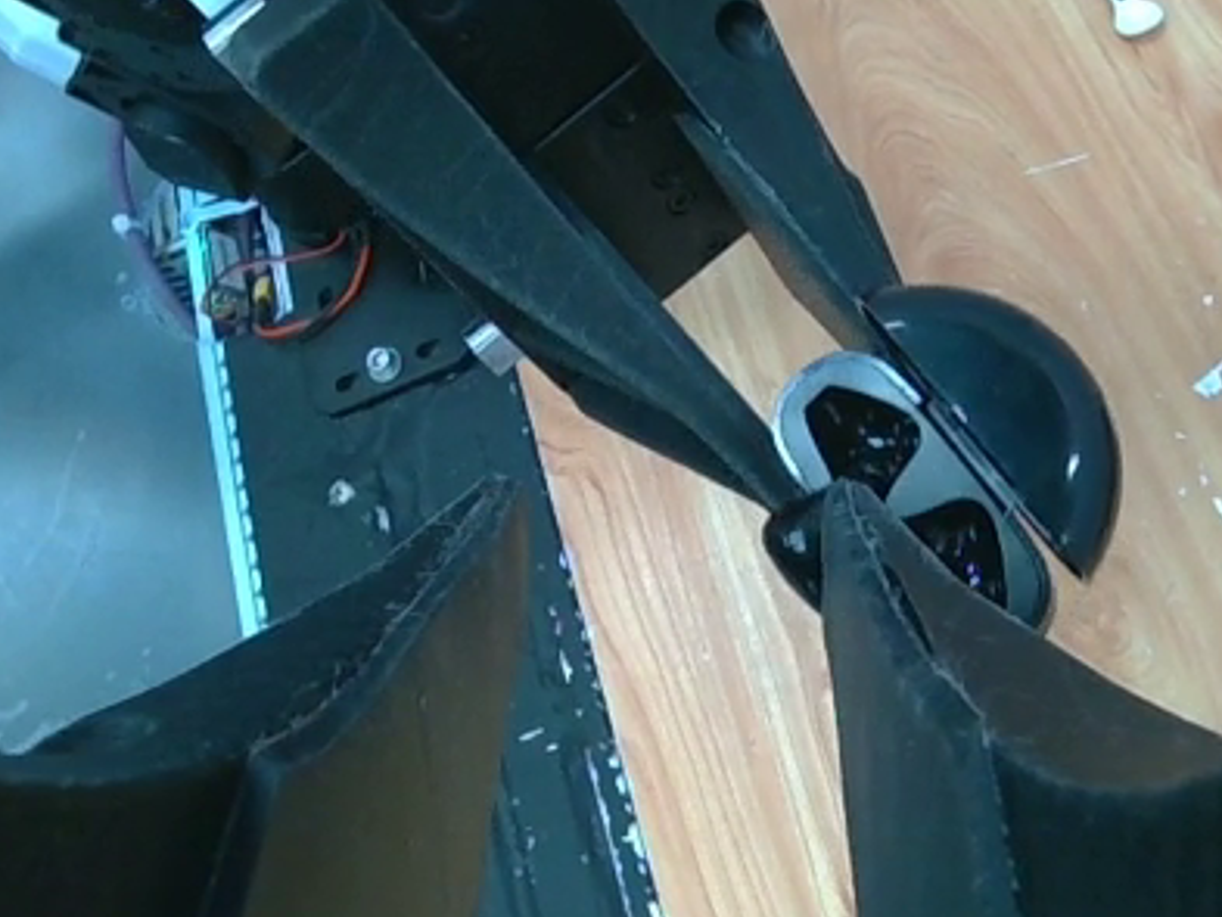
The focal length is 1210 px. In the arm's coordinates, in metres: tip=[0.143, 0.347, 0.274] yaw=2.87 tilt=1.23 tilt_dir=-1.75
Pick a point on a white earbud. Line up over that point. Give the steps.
White earbud: at (1139, 13)
Where the gripper would land: (900, 688)
Error right in the image ≈ 0.098 m
Error up in the image ≈ 0.231 m
Image right, in the arm's axes = (cos(yaw), sin(yaw)) = (cos(2.87), sin(2.87)) = (-0.963, 0.268)
Image up, in the arm's axes = (-sin(yaw), cos(yaw)) = (-0.268, -0.963)
Move = error right × image right + error up × image up = 0.098 × (-0.963, 0.268) + 0.231 × (-0.268, -0.963) = (-0.156, -0.196) m
Target = tip + move = (0.143, 0.347) + (-0.156, -0.196) = (-0.013, 0.151) m
Distance to move = √((-0.156)² + (-0.196)²) = 0.251 m
Lined up already (within 0.02 m)? 0.251 ≥ 0.02, so no
